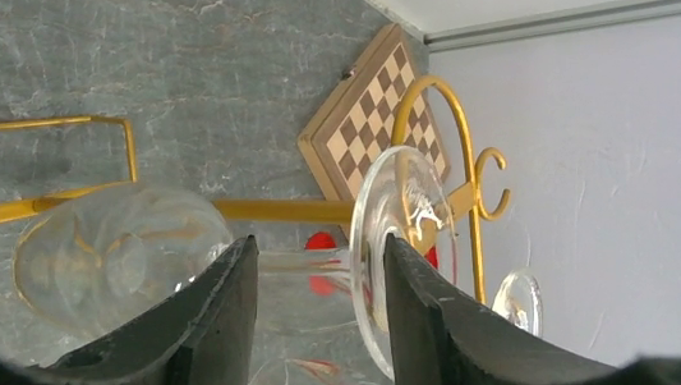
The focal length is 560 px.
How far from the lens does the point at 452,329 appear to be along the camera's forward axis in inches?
3.39

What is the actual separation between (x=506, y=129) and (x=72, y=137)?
69.7 cm

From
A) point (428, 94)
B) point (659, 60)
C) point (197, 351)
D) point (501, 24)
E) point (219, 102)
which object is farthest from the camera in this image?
point (428, 94)

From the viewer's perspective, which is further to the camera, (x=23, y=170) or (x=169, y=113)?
(x=169, y=113)

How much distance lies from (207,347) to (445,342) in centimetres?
3.5

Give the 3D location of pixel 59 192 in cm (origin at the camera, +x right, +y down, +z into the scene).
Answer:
(-21.9, 0.0, 42.4)

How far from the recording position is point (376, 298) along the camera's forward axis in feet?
0.497

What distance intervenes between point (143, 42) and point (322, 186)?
0.950 ft

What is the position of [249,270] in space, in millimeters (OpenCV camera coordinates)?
(-21, 18, 126)

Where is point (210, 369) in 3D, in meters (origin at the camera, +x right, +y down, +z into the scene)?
(-0.020, 0.027, 0.084)

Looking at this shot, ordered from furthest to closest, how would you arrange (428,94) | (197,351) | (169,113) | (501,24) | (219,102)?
(428,94) > (501,24) > (219,102) > (169,113) > (197,351)

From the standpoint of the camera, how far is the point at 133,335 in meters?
0.084

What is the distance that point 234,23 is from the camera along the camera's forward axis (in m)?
0.578

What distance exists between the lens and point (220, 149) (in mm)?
563

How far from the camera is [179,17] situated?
0.518m

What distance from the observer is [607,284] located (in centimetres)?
82.3

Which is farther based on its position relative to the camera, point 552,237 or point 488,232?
point 488,232

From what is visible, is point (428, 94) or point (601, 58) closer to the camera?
point (601, 58)

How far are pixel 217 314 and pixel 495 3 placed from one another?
85.9 cm

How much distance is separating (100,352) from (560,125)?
895mm

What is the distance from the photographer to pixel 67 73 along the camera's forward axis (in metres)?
0.428

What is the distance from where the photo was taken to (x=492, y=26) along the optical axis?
0.930 meters

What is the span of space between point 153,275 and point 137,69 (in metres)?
0.338
